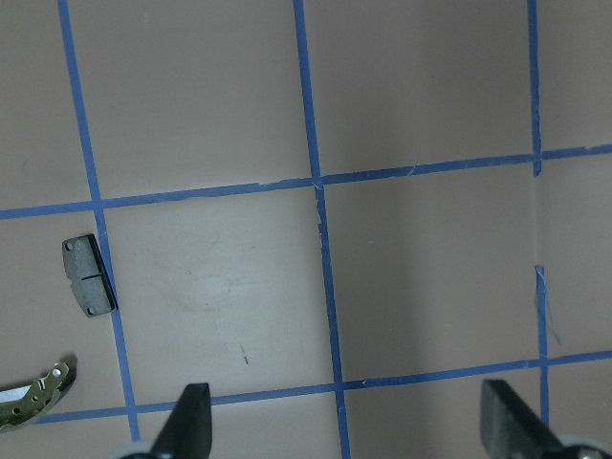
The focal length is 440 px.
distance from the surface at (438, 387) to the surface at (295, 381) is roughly 16.8 cm
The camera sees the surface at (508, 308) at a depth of 50.8 cm.
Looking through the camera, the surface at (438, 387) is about 51.8 cm away.
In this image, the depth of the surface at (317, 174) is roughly 48.1 cm.
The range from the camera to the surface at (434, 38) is 46.6 cm.
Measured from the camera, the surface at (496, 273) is 50.2 cm away.
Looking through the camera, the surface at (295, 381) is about 51.2 cm away.
